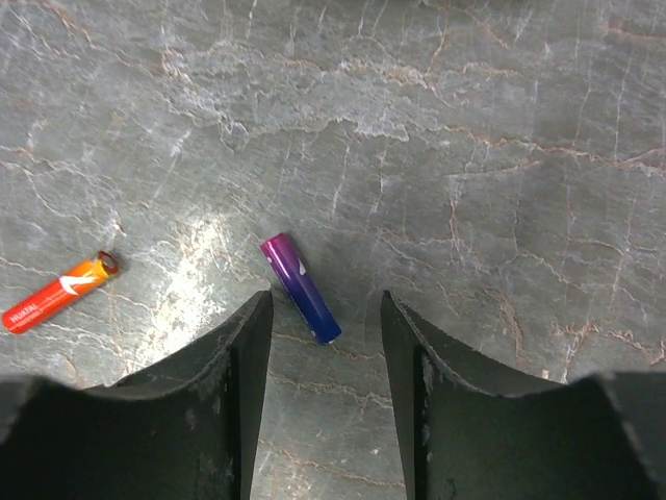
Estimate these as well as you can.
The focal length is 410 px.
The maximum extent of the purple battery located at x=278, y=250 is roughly 0.042 m.
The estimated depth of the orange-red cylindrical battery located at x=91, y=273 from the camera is 0.144 m.
